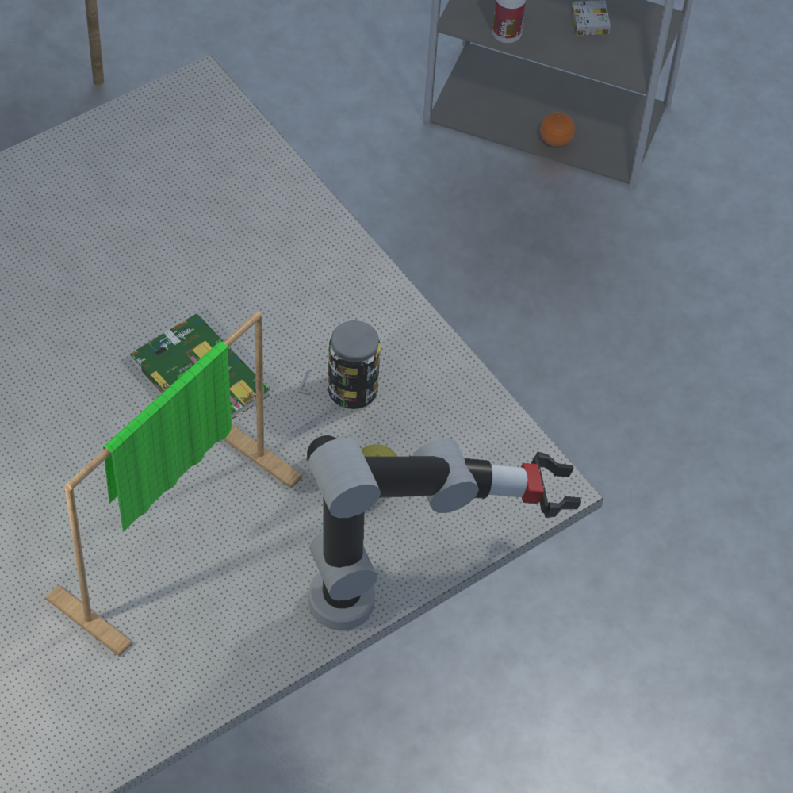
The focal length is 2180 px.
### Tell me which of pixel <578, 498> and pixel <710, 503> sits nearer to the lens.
I'd say pixel <578, 498>.

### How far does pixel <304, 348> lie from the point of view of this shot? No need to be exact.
The camera is 13ft from pixel <304, 348>.

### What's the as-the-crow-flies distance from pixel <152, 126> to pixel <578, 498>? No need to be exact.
roughly 4ft

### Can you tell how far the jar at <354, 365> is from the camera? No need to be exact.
Estimated at 12ft.

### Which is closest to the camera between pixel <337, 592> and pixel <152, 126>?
I'd say pixel <337, 592>.

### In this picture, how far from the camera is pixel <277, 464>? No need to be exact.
About 12ft.

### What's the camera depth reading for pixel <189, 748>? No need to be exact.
Pixel <189, 748> sits about 11ft away.

